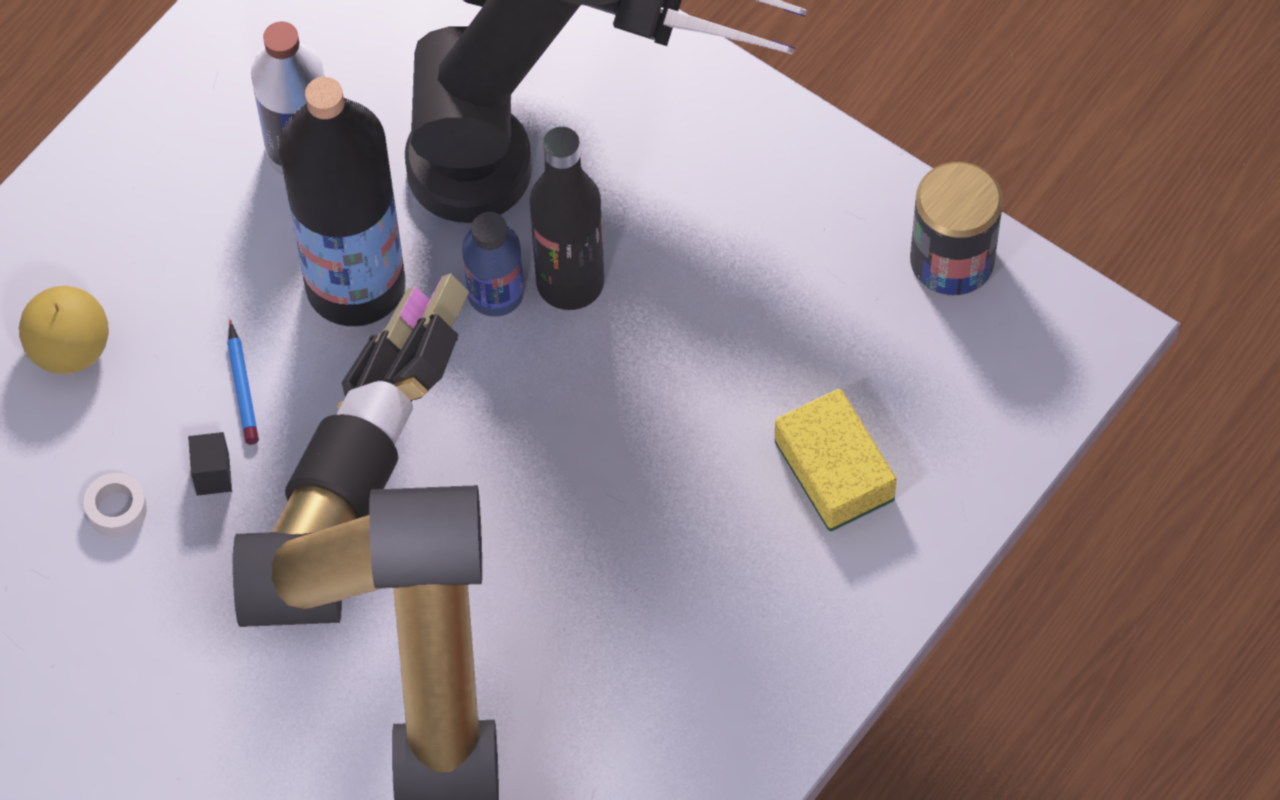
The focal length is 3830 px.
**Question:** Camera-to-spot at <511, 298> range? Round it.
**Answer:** I'd estimate 331 centimetres.

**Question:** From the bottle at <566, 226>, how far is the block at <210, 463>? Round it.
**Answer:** About 36 centimetres.

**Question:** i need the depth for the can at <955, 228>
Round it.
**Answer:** Its depth is about 323 centimetres.

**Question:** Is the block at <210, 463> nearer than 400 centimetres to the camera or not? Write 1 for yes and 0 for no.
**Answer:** 1

